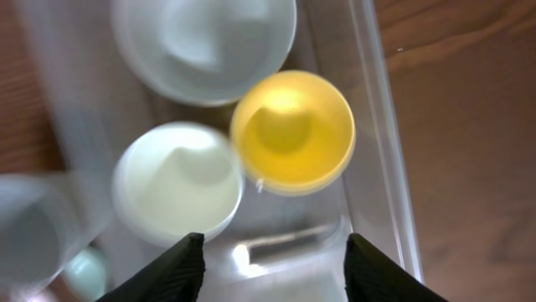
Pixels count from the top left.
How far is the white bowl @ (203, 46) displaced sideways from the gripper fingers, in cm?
5.7 centimetres left
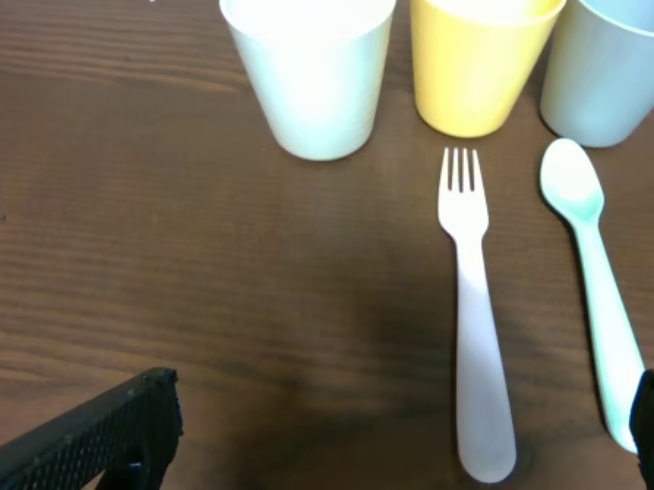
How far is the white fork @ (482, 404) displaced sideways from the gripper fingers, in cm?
3.4 centimetres right
